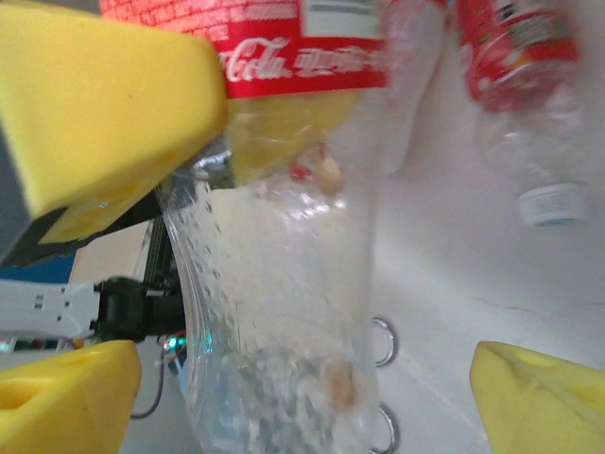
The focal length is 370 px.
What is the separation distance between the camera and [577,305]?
0.681ft

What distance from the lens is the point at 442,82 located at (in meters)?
0.300

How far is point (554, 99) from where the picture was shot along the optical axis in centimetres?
23.4

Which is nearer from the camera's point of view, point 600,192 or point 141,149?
point 141,149

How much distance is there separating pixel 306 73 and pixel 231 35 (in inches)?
0.55

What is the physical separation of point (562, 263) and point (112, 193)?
0.791ft

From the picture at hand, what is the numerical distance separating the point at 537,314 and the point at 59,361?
24.2 centimetres

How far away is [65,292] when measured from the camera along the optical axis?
1.465 ft

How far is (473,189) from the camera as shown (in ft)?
0.872

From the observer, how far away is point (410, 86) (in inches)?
11.11

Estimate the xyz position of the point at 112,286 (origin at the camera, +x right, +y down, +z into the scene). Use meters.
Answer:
(-0.250, 0.078, 0.489)

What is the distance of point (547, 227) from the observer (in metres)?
0.225

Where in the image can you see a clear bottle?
[285,312]

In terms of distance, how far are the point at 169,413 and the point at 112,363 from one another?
577mm

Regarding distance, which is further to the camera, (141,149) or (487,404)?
(487,404)

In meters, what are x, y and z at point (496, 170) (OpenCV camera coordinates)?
(0.135, -0.039, 0.255)

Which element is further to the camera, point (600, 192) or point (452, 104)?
point (452, 104)

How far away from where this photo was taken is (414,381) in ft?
0.904
